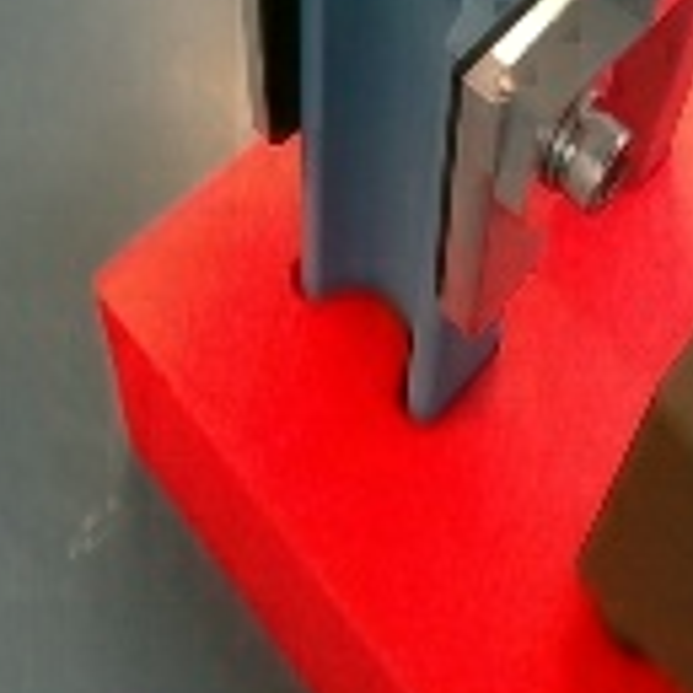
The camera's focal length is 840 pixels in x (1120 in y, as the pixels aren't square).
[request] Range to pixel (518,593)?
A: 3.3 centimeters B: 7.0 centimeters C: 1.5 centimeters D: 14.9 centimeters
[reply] D: 14.9 centimeters
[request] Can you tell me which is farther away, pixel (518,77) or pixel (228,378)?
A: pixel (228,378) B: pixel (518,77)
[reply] A: pixel (228,378)
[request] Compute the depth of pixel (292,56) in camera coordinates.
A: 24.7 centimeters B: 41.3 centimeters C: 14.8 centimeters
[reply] C: 14.8 centimeters
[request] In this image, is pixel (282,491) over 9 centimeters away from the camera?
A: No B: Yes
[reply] B: Yes
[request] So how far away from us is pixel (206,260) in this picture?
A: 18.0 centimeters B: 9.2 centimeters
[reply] A: 18.0 centimeters
